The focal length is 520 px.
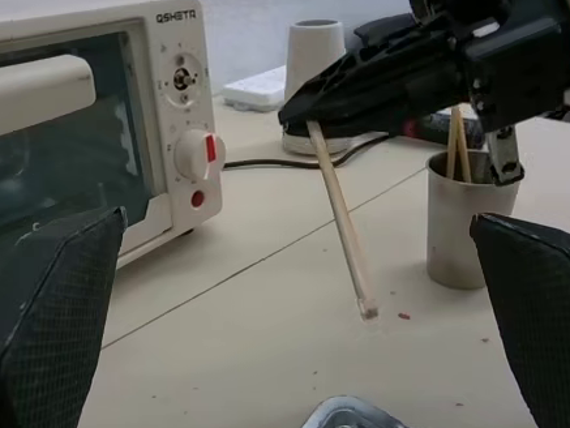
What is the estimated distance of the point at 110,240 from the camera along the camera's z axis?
91 mm

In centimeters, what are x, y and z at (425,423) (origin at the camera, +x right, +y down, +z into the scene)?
(7.1, 10.7, 26.6)

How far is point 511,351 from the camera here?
9.0cm

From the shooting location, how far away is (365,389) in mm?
286

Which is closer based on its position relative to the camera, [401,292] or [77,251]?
[77,251]

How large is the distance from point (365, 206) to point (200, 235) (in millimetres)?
154

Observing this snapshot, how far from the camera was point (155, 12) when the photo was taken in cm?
30.3

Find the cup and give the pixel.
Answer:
[466, 214]

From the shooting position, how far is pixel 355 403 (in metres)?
0.267

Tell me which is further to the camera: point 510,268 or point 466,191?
point 466,191

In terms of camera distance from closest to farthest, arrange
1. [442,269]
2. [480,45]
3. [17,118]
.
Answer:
[480,45]
[17,118]
[442,269]

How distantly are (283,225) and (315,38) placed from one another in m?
0.209

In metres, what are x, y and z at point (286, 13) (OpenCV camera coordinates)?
(0.001, -0.328, 0.827)

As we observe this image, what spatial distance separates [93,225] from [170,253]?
33.9cm

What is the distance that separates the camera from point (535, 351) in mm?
82

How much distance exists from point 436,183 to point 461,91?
0.470ft

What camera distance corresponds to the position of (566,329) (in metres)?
0.075

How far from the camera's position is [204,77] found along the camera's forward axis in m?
0.350
